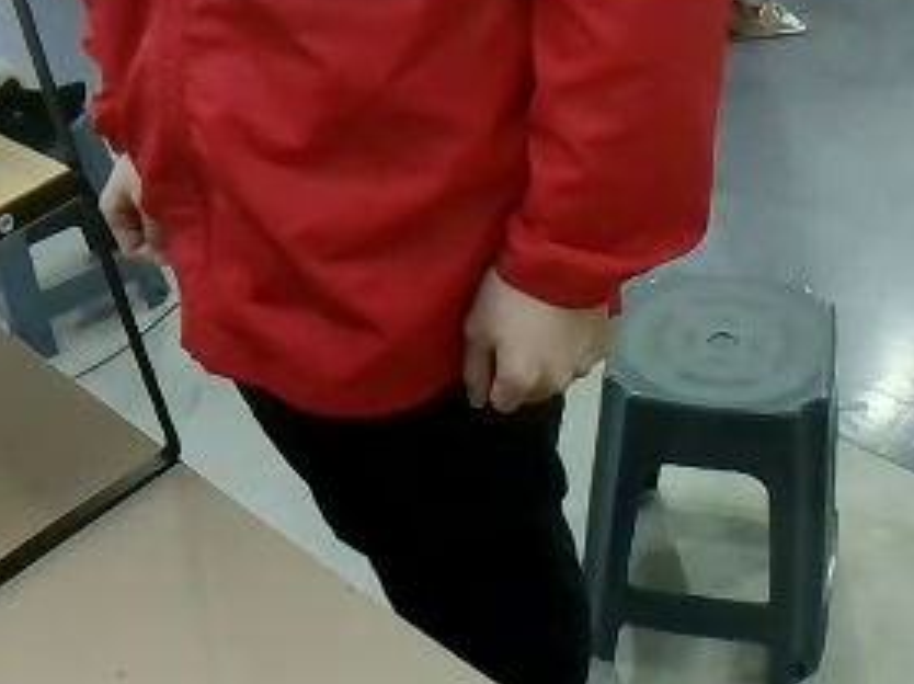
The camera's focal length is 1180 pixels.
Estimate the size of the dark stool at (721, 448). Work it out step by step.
True size ≈ 44.1 cm
Opposite edges: (699, 637), (741, 278)
Size in the image = √((741 - 699)² + (637 - 278)²) = 361 px
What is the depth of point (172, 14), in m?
0.60
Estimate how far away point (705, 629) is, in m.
1.40
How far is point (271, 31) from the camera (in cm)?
55.2
